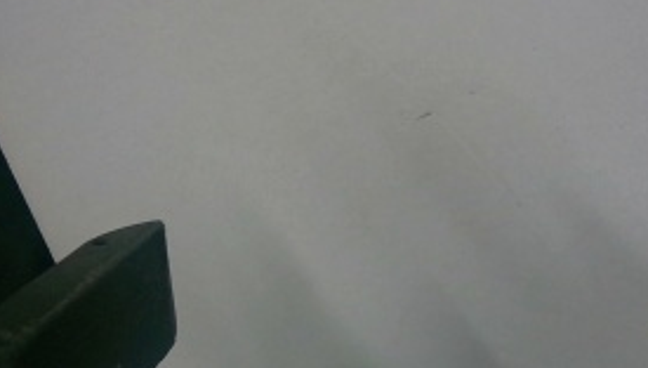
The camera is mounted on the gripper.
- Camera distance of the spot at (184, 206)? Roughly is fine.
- Looks like 0.17 m.
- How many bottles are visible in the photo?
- There are no bottles visible in the photo.
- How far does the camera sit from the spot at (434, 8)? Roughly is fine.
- It's roughly 0.20 m from the lens.
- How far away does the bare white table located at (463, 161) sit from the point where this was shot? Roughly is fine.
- Close to 0.17 m.
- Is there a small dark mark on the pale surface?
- Yes, there is a small dark mark on the pale surface.
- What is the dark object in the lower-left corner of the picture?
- Part of a gripper
